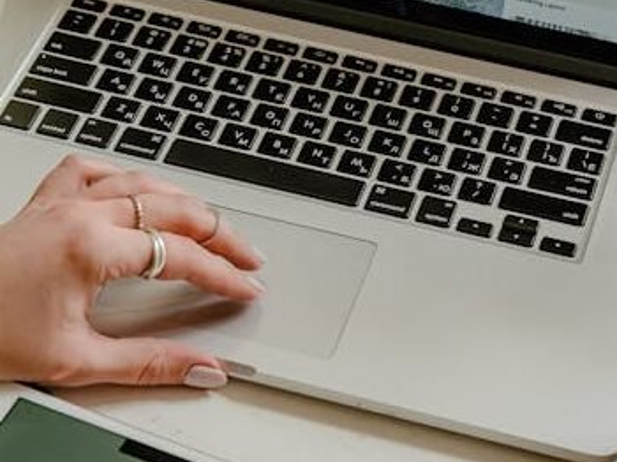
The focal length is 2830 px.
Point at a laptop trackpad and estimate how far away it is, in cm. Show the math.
Pixel: (274, 320)
Edge pixels: (97, 327), (365, 274)
Size in pixels = sqrt((365 - 97)^2 + (327 - 274)^2) = 273 px
Actual size ≈ 11.7 cm
Depth = focal length * actual size / size in pixels = 2830 * 11.7 / 273 = 121.3 cm
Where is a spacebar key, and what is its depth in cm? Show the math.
Pixel: (265, 171)
Edge pixels: (168, 150), (360, 193)
Size in pixels = sqrt((360 - 168)^2 + (193 - 150)^2) = 197 px
Actual size ≈ 8.9 cm
Depth = focal length * actual size / size in pixels = 2830 * 8.9 / 197 = 127.9 cm
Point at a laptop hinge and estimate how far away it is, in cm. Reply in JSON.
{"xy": [365, 25], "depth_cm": 135.9}
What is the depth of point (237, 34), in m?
1.349
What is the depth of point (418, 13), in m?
1.351
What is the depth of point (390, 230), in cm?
125.5
